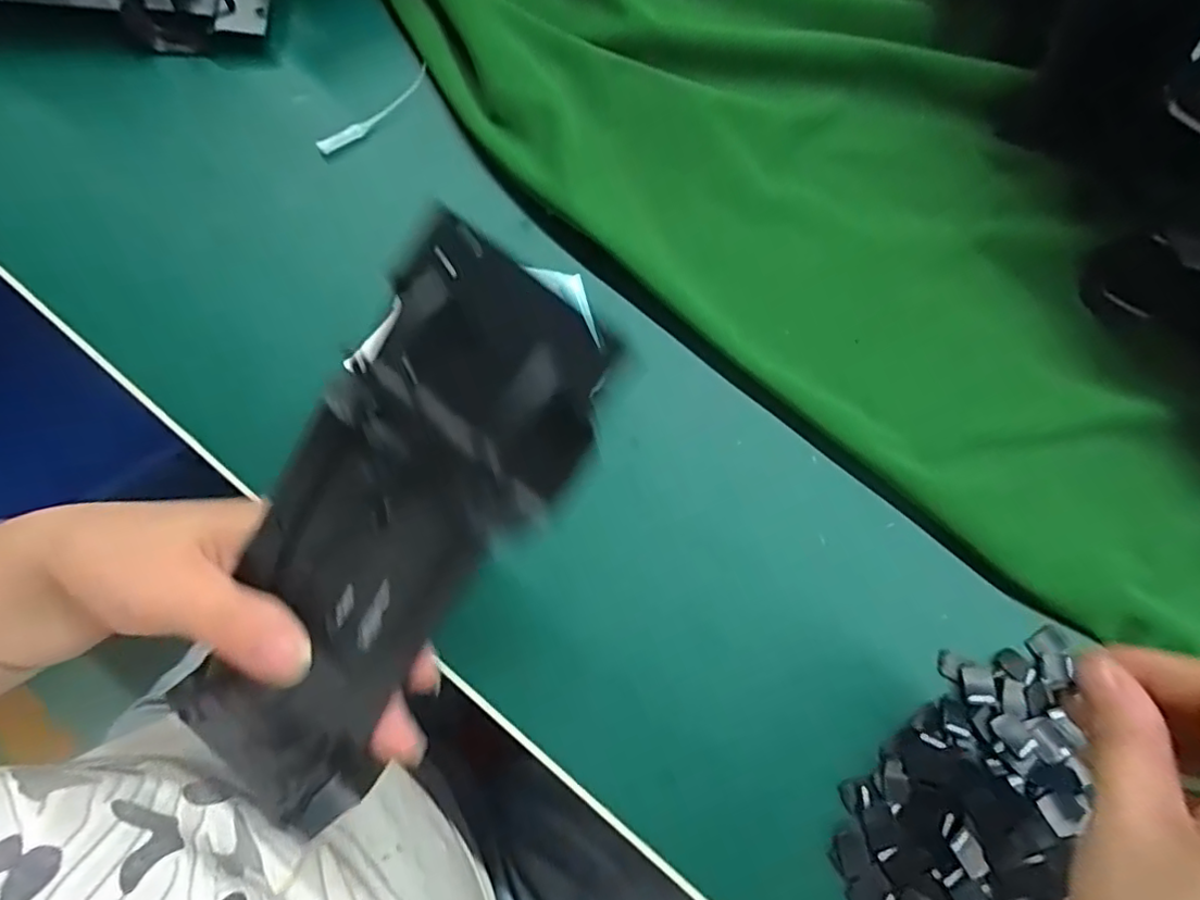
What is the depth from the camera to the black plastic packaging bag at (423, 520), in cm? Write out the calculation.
Edges: (558, 293), (240, 786)
Physical size across the line of sight ≈ 16.9 cm
Size in the image = √((558 − 240)² + (786 − 293)²) = 587 px
Focal length ≈ 630 px
Distance = focal length × physical size ÷ size in the image = 630 × 16.9 ÷ 587 = 18.1 cm
